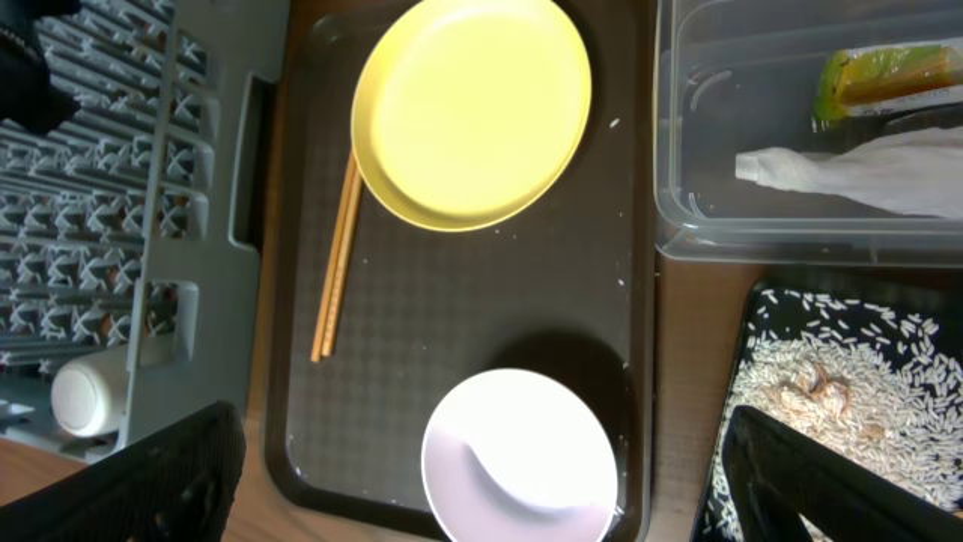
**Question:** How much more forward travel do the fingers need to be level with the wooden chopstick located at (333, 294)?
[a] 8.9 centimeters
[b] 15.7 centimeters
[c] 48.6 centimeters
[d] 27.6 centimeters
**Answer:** [d]

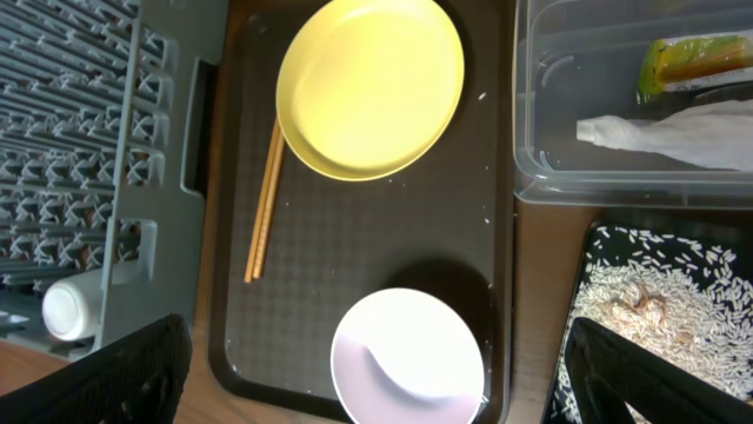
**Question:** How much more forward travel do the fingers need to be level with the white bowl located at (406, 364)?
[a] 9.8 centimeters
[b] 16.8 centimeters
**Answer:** [b]

